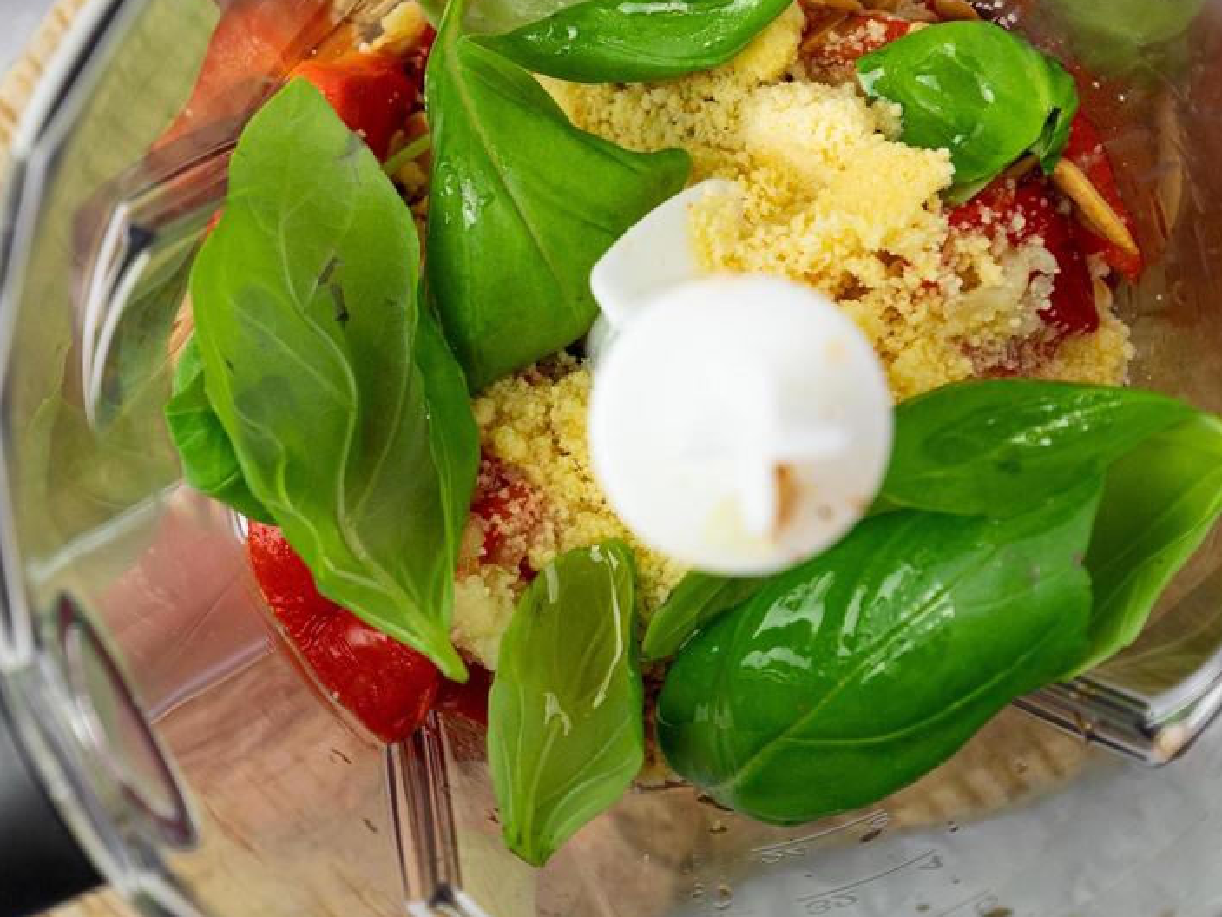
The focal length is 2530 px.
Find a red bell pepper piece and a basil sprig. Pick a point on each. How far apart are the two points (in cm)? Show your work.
Red bell pepper piece: at (342, 643), depth ≈ 33.8 cm
Basil sprig: at (946, 593), depth ≈ 29.9 cm
Offset in the image plane ≈ 7.5 cm
Depth offset = 33.8 − 29.9 = 3.9 cm
Total distance = √(offset in the image plane² + depth offset²) = √(7.5² + 3.9²) = 8.5 cm
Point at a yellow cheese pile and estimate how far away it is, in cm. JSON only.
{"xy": [783, 230], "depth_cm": 31.6}
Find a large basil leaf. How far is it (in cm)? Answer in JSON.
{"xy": [334, 372], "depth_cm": 30.7}
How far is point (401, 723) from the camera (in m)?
0.343
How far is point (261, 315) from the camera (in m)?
0.304
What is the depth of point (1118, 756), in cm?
34.2
